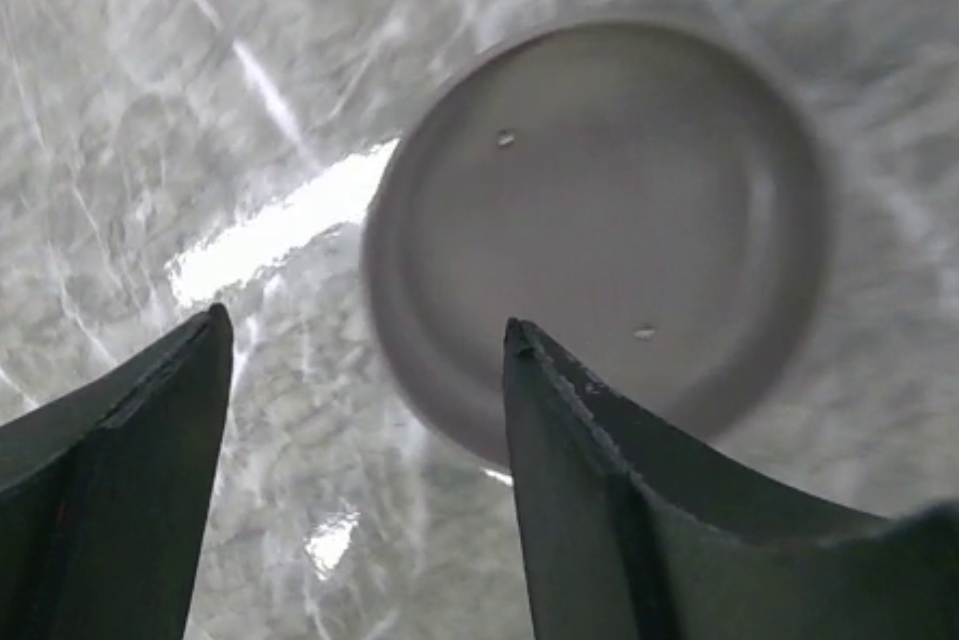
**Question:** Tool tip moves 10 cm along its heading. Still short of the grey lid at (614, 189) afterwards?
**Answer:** nope

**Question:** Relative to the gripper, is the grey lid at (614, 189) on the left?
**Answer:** nope

